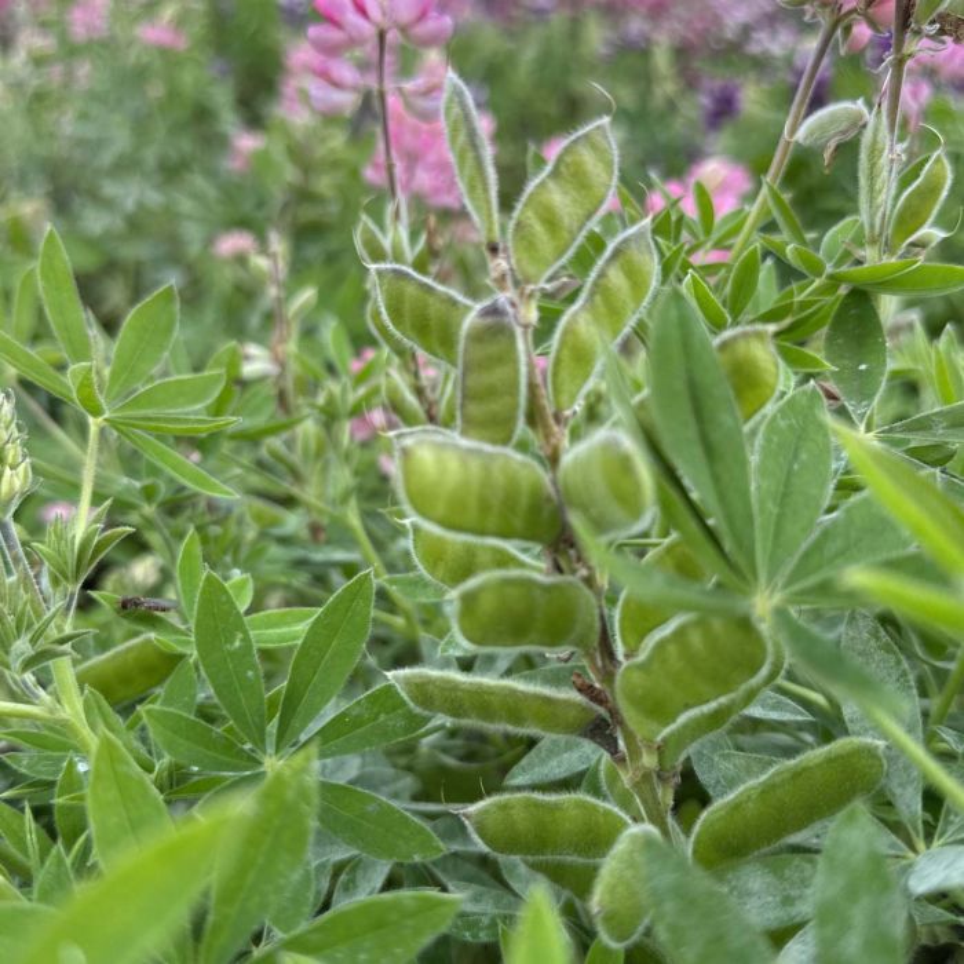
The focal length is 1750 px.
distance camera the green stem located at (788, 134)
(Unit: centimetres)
Approximately 40.9 centimetres.
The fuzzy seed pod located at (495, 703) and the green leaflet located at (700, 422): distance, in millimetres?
Just about 59 millimetres.
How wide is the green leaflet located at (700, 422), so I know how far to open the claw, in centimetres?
Something like 1.3 centimetres.
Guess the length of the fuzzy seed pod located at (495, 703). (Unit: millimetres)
35 millimetres.
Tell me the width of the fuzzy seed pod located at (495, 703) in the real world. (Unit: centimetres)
0.8 centimetres or so.
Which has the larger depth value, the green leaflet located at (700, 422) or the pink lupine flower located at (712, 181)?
The pink lupine flower is deeper.
